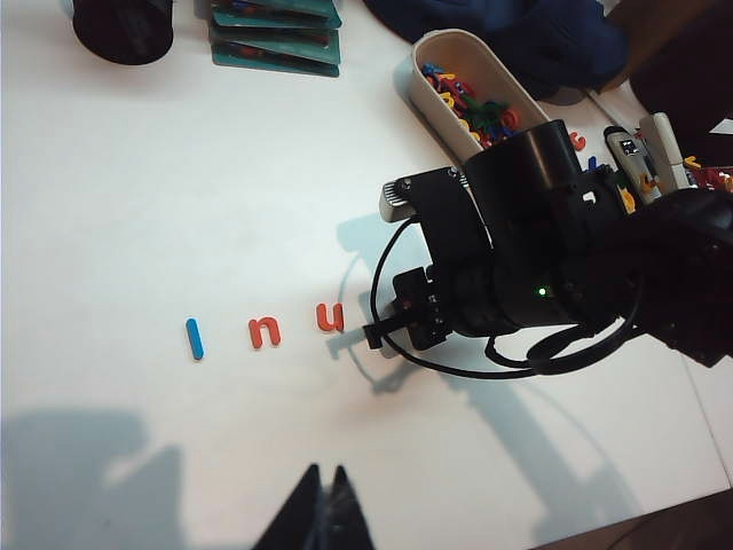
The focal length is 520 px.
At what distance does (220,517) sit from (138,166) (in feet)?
0.937

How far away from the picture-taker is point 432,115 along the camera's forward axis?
56.1cm

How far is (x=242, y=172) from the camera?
472 mm

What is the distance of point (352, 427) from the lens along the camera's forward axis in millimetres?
416

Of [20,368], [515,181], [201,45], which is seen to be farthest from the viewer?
[201,45]

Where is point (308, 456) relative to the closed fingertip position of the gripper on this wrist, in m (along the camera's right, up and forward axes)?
(-0.042, -0.099, 0.301)

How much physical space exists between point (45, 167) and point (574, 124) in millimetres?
587

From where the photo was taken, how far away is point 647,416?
52.8 cm

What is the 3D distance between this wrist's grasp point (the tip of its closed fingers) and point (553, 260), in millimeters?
216

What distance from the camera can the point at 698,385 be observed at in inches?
22.39

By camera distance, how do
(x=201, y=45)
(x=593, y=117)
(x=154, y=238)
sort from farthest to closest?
(x=593, y=117) → (x=201, y=45) → (x=154, y=238)

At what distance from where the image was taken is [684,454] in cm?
52.6

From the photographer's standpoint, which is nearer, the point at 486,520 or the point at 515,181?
the point at 515,181

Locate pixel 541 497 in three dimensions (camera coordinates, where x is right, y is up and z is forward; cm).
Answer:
(14.2, -19.1, 45.1)

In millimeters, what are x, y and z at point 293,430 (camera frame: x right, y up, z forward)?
(-63, -118, 400)

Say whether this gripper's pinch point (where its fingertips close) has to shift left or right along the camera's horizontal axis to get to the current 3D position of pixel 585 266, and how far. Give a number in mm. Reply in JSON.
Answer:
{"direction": "right", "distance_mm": 111}

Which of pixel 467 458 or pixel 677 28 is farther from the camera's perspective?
pixel 677 28

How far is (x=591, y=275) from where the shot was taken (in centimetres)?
25.0

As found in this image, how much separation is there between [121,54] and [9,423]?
1.054ft

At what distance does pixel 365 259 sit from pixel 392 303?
0.048 m

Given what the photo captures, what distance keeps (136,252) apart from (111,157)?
8.9cm

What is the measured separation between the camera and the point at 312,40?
1.789ft

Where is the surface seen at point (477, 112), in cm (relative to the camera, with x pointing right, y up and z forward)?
(11.4, 18.4, 58.8)

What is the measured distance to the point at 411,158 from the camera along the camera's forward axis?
1.807ft

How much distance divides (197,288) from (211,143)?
0.141 meters

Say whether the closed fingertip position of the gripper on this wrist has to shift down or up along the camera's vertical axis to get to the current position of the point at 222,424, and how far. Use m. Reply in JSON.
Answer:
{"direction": "down", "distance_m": 0.071}

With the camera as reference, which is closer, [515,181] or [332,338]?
[515,181]
